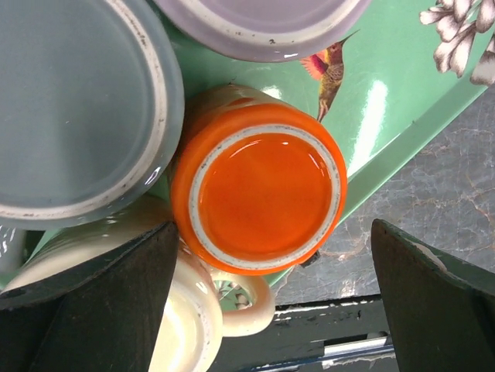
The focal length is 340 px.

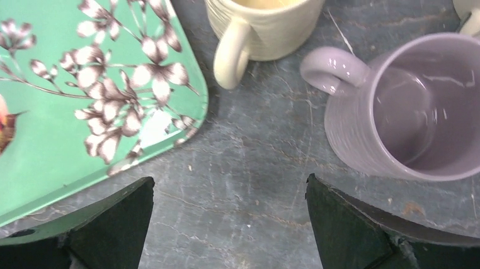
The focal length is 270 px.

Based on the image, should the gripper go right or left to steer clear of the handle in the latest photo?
left

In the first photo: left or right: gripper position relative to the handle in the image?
right

